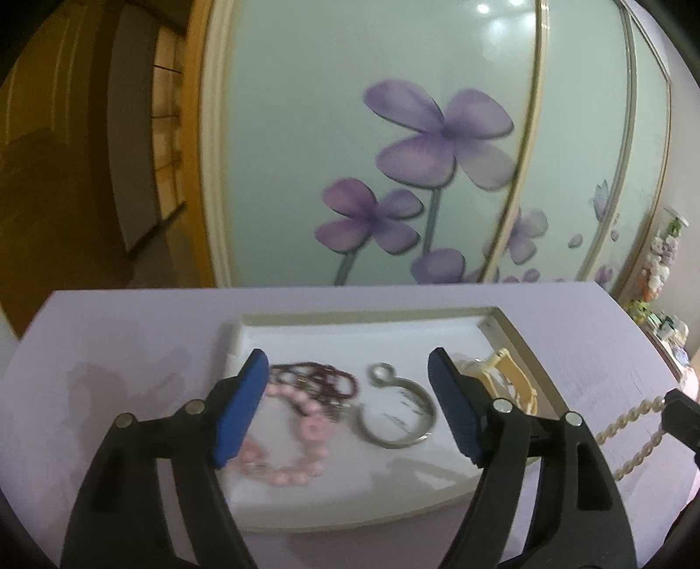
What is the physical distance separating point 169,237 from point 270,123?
215.0 cm

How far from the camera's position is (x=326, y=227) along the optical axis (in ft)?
2.103

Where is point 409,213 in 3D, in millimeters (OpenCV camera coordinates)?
(154, -185, 655)

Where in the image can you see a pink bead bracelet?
(302,433)

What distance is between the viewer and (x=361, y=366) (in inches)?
9.45

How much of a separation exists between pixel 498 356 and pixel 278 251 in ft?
1.842

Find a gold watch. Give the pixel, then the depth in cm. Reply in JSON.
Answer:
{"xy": [512, 385], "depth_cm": 23.0}

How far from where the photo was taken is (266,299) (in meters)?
0.305

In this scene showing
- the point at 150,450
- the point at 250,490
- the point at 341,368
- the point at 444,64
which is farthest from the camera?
the point at 444,64

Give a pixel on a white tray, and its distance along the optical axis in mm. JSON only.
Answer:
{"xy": [350, 490], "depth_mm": 146}

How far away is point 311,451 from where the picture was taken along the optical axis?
162 millimetres

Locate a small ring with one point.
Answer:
[381,373]

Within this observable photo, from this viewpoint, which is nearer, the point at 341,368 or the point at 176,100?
the point at 341,368

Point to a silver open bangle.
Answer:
(396,416)

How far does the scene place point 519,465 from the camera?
46 mm

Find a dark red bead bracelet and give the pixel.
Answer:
(315, 377)

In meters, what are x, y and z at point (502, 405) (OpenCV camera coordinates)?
(0.049, 0.038, 0.070)

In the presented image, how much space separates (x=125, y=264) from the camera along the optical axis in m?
1.316

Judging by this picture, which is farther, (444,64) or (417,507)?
(444,64)

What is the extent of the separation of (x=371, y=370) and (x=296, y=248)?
1.571ft

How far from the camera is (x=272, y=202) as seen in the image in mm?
577

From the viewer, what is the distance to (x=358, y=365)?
24.1cm

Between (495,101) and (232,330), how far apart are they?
754mm
